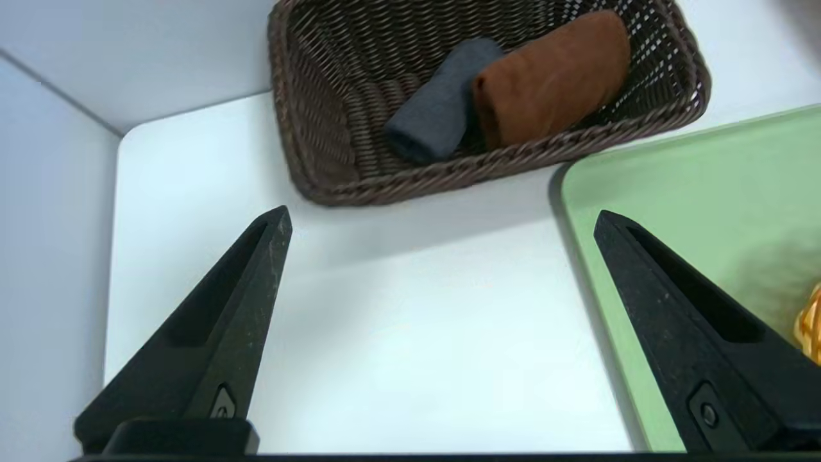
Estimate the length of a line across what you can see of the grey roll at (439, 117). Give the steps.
Real span ≈ 12.5 cm
Edges: (403, 157), (501, 49)
Span in pixels = √((501 − 403)² + (157 − 49)²) = 146 px
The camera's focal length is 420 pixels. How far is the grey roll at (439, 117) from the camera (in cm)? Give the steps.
Depth = focal length × real span / span in pixels = 420 × 12.5 / 146 = 36.0 cm
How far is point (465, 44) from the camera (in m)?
0.354
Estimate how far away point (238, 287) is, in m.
0.087
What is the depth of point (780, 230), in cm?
33.2
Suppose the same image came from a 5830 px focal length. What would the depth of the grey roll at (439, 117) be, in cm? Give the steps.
Depth = focal length × real span / span in pixels = 5830 × 12.5 / 146 = 499.1 cm
